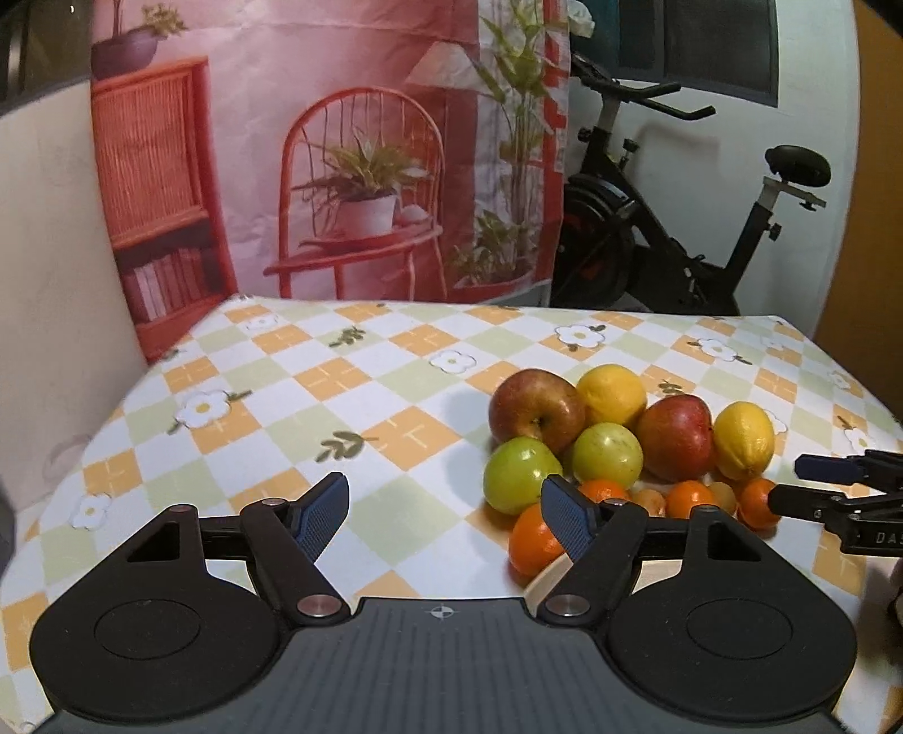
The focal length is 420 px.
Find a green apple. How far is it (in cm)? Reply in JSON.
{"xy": [522, 475], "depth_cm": 23.4}
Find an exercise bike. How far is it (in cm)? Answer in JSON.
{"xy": [649, 224], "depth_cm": 115.7}
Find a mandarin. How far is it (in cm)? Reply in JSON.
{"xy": [534, 542], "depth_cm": 20.1}
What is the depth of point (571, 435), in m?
0.267
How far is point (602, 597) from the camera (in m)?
0.060
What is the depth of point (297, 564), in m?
0.071
